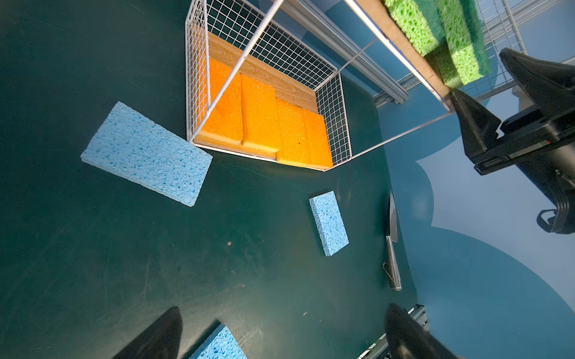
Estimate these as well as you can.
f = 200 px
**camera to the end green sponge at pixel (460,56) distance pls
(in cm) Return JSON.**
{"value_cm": 18.6}

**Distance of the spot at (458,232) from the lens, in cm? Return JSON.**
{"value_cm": 60.6}

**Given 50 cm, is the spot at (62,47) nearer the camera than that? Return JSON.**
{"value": true}

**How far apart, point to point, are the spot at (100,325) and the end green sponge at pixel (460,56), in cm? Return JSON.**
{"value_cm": 41.9}

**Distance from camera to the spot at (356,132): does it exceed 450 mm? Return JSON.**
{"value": true}

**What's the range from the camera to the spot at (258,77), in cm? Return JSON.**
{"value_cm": 38.8}

